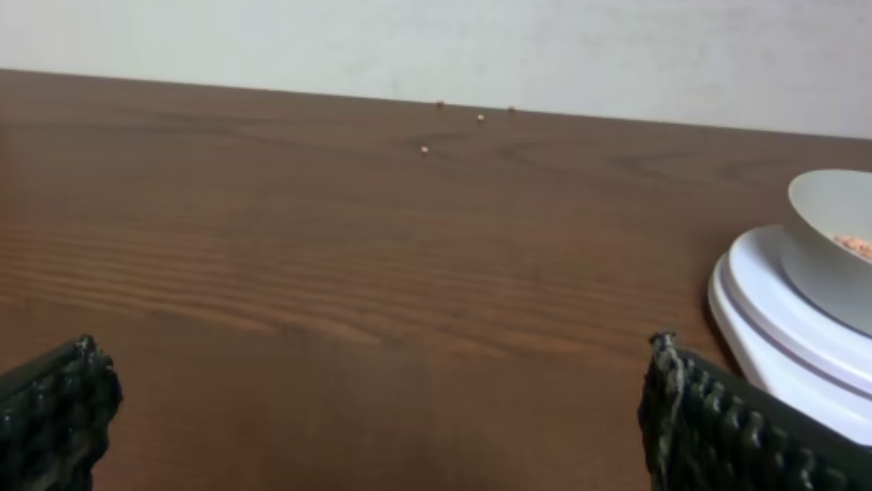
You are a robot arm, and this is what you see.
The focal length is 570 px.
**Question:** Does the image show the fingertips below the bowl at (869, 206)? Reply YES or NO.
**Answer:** YES

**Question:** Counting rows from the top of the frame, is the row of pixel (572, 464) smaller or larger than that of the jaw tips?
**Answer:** larger

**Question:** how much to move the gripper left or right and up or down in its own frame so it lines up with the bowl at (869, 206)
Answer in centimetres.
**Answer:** 29.6 centimetres to the right, 9.3 centimetres down

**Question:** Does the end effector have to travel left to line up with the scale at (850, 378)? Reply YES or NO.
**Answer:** NO

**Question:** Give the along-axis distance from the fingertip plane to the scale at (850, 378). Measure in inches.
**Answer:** 5.1 inches

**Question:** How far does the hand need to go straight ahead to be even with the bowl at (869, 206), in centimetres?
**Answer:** 22.9 centimetres

